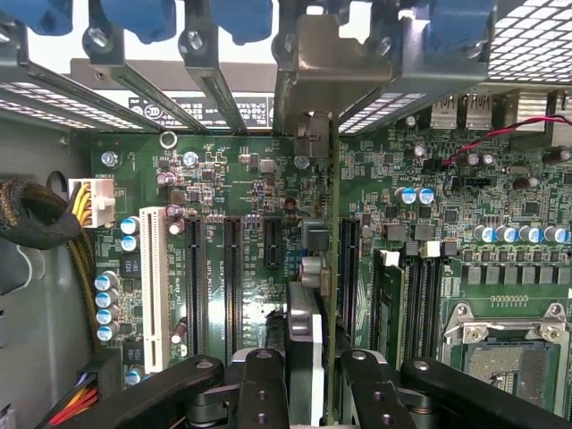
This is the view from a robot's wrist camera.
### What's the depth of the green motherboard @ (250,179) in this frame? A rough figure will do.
19 cm.

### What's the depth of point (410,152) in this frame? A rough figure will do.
19 cm.

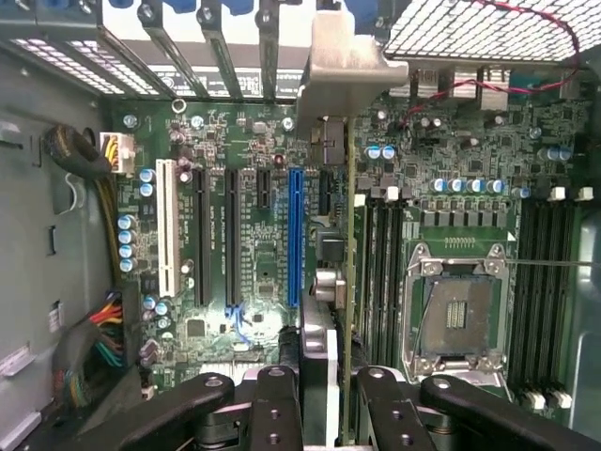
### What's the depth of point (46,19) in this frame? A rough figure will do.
12 cm.

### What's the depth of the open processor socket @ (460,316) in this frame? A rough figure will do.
26 cm.

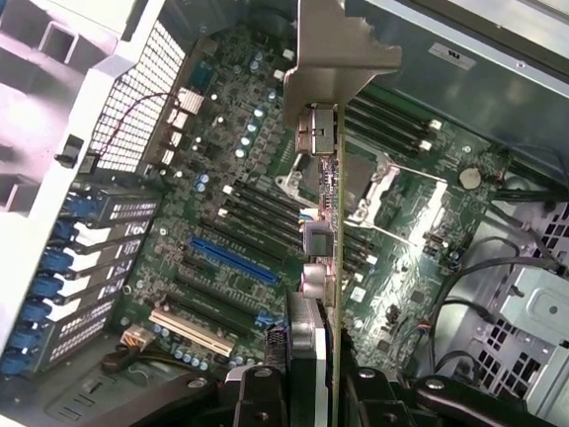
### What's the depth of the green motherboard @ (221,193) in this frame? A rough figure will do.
38 cm.

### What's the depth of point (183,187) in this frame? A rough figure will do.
38 cm.

